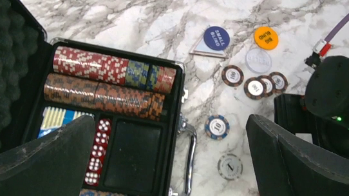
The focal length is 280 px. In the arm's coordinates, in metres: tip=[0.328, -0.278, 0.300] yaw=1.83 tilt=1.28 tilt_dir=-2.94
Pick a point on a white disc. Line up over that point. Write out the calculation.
White disc: at (258, 60)
Spot straight below the gripper: (141, 173)
Gap right in the picture ≈ 0.201 m
Gap up in the picture ≈ 0.200 m
Picture right, in the arm's axes = (cos(yaw), sin(yaw)) = (cos(1.83), sin(1.83)) = (-0.256, 0.967)
Picture up, in the arm's axes = (-sin(yaw), cos(yaw)) = (-0.967, -0.256)
Move = gap right × picture right + gap up × picture up = 0.201 × (-0.256, 0.967) + 0.200 × (-0.967, -0.256) = (-0.245, 0.143) m
Goal = tip + move = (0.328, -0.278) + (-0.245, 0.143) = (0.083, -0.135) m
Length of the move = √((-0.245)² + 0.143²) = 0.284 m
Lined up to begin with (within 0.02 m)? 0.284 ≥ 0.02, so no
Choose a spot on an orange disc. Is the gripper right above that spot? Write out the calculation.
Orange disc: at (265, 37)
Spot straight below the gripper: (141, 173)
Gap right in the picture ≈ 0.219 m
Gap up in the picture ≈ 0.249 m
Picture right, in the arm's axes = (cos(yaw), sin(yaw)) = (cos(1.83), sin(1.83)) = (-0.256, 0.967)
Picture up, in the arm's axes = (-sin(yaw), cos(yaw)) = (-0.967, -0.256)
Move = gap right × picture right + gap up × picture up = 0.219 × (-0.256, 0.967) + 0.249 × (-0.967, -0.256) = (-0.297, 0.148) m
Goal = tip + move = (0.328, -0.278) + (-0.297, 0.148) = (0.031, -0.130) m
Length of the move = √((-0.297)² + 0.148²) = 0.332 m
Lined up (within 0.02 m)? 0.332 ≥ 0.02, so no
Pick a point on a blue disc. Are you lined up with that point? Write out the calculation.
Blue disc: at (217, 38)
Spot straight below the gripper: (141, 173)
Gap right in the picture ≈ 0.121 m
Gap up in the picture ≈ 0.232 m
Picture right, in the arm's axes = (cos(yaw), sin(yaw)) = (cos(1.83), sin(1.83)) = (-0.256, 0.967)
Picture up, in the arm's axes = (-sin(yaw), cos(yaw)) = (-0.967, -0.256)
Move = gap right × picture right + gap up × picture up = 0.121 × (-0.256, 0.967) + 0.232 × (-0.967, -0.256) = (-0.255, 0.058) m
Goal = tip + move = (0.328, -0.278) + (-0.255, 0.058) = (0.073, -0.220) m
Length of the move = √((-0.255)² + 0.058²) = 0.262 m
Lined up (within 0.02 m)? 0.262 ≥ 0.02, so no
